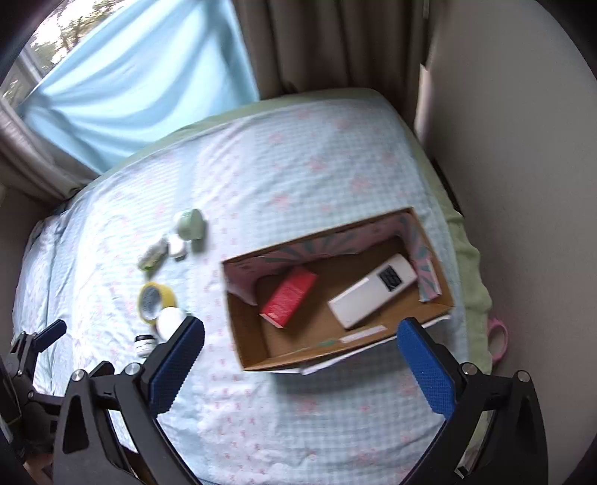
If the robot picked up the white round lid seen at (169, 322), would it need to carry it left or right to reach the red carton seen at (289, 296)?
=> right
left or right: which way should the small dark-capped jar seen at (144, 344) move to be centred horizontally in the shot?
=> right
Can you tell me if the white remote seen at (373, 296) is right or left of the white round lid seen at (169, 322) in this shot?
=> right
